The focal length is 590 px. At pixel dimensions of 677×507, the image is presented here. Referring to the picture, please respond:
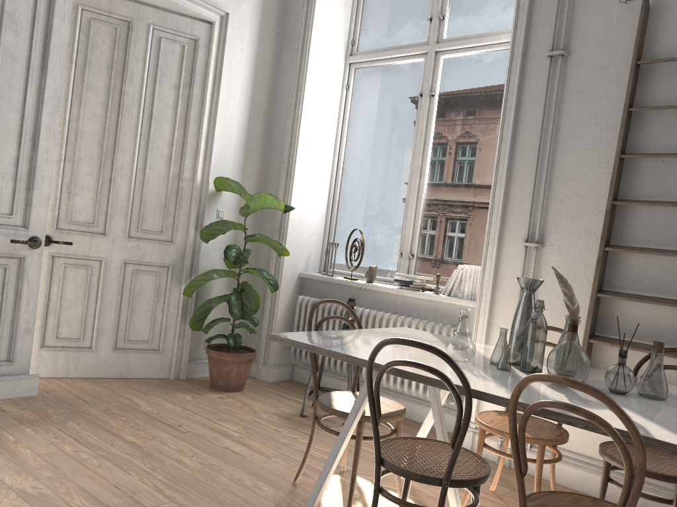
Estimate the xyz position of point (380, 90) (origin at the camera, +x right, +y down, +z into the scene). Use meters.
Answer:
(0.36, -1.45, 5.03)

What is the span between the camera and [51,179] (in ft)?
12.4

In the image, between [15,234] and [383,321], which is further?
[383,321]

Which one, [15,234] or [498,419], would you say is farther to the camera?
[15,234]

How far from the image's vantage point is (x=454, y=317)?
165 inches

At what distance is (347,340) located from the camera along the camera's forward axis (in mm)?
2663

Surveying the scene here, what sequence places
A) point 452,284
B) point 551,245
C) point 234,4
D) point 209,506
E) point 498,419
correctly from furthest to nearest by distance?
point 234,4
point 452,284
point 551,245
point 498,419
point 209,506

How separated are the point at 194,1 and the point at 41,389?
2.99 m

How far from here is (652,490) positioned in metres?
3.07

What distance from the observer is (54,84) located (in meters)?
3.72

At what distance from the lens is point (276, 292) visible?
494cm

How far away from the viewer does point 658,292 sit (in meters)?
3.12

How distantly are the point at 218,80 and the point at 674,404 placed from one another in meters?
3.83

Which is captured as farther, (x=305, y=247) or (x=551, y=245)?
(x=305, y=247)

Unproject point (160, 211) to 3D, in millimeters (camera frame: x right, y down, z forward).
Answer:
(-1373, -362, 4516)

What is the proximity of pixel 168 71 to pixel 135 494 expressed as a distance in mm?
3129

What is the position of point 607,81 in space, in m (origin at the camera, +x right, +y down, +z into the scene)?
(1.54, -1.02, 3.36)

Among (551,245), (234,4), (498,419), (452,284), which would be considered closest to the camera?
(498,419)

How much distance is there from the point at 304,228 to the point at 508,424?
2.73 metres

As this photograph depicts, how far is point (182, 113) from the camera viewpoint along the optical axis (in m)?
4.54

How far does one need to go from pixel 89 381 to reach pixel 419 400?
94.6 inches

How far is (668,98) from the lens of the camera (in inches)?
124

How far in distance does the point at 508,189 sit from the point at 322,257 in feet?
6.66
